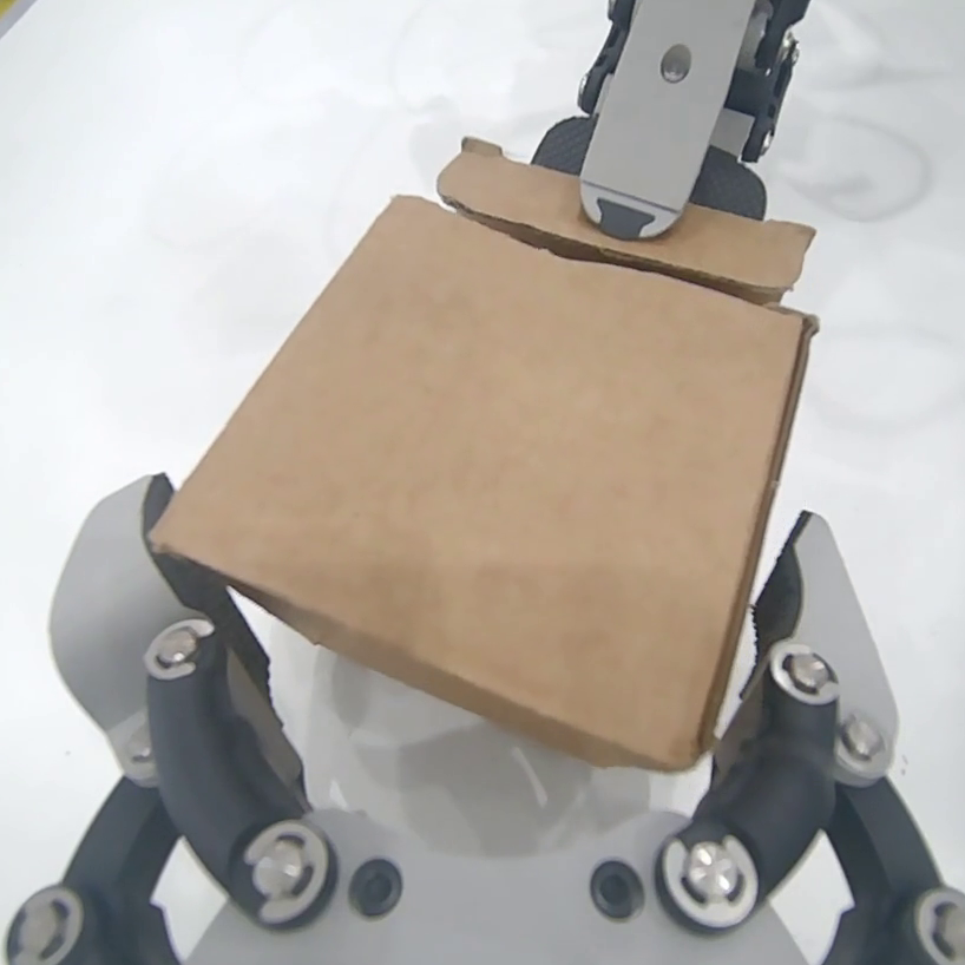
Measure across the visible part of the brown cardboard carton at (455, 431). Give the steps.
Actual size ≈ 8.9 cm
Endpoints: (259, 380), (767, 513)
Apparent size = √((767 - 259)² + (513 - 380)²) = 525 px
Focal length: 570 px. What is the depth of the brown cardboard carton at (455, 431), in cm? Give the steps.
Depth = focal length · actual size / apparent size = 570 · 8.9 / 525 = 9.7 cm
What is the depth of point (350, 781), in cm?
14.5
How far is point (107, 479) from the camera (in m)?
0.180
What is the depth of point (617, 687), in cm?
7.9
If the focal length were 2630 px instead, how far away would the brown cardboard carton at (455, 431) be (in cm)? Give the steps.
Depth = focal length · actual size / apparent size = 2630 · 8.9 / 525 = 44.6 cm
